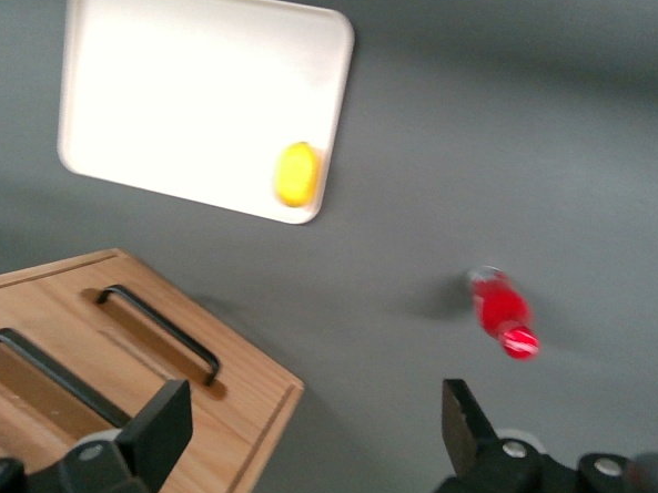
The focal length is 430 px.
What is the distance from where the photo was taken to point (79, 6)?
571 mm

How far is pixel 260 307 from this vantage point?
612 millimetres

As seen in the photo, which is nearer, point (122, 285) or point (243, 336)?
point (122, 285)

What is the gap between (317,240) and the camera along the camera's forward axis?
57.8cm

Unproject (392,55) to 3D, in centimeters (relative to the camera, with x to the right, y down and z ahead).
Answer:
(7.7, -23.3, 51.5)

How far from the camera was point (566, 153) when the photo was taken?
0.50 metres

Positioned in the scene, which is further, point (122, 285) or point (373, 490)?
point (373, 490)

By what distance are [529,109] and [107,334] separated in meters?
0.55

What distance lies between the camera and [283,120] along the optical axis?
1.813 ft

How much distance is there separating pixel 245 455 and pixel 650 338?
1.656 feet

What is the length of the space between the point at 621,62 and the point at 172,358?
617 mm

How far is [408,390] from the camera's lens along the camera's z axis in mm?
596

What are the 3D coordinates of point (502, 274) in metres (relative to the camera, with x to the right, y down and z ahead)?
(0.218, 0.035, 0.532)

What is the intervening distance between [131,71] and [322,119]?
0.27 metres

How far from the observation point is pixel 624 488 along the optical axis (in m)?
0.08

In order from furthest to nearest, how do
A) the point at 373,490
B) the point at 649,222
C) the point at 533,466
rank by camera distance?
the point at 373,490 > the point at 649,222 > the point at 533,466

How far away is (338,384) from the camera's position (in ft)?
2.01
